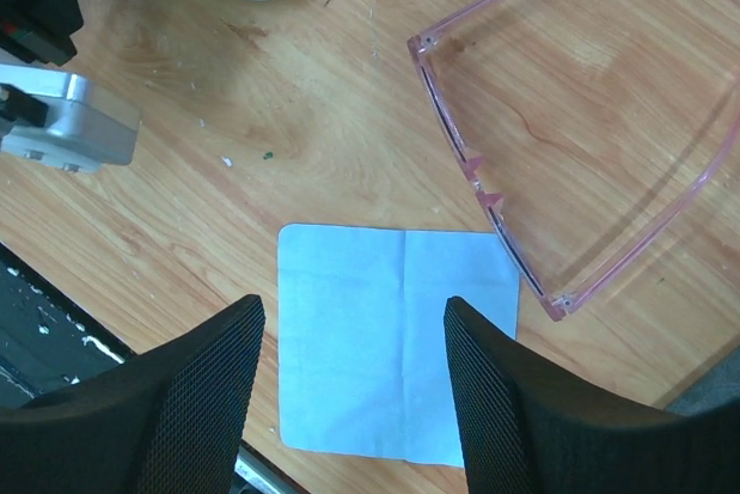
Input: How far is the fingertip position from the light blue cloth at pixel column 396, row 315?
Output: 144 millimeters.
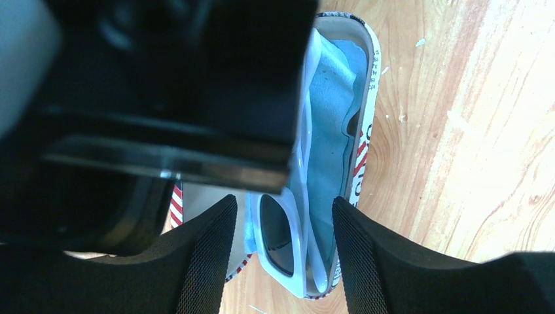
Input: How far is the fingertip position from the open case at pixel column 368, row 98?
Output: 65 millimeters.
